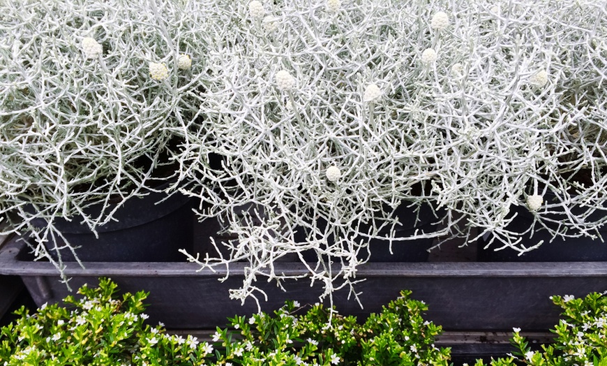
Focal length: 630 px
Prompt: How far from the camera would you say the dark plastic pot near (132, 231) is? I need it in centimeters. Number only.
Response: 51.3

